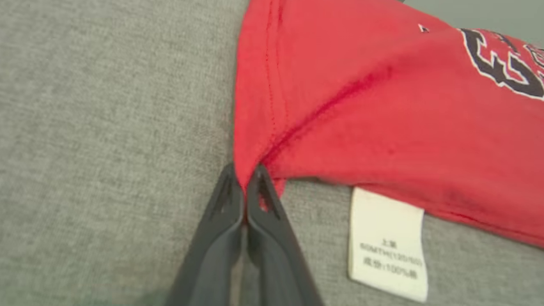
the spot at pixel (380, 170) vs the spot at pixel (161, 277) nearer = the spot at pixel (161, 277)
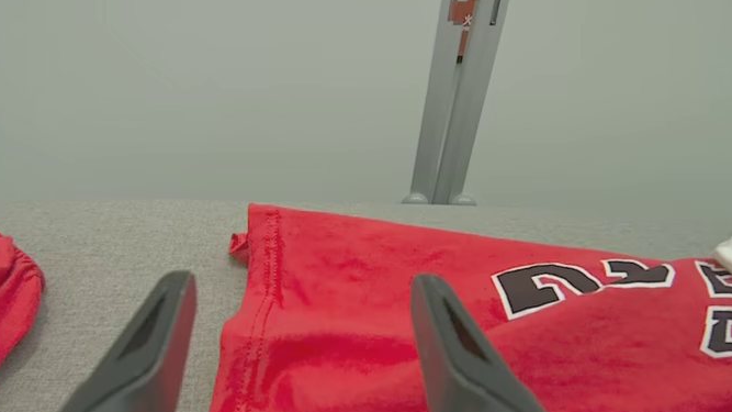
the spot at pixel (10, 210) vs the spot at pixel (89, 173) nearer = the spot at pixel (10, 210)
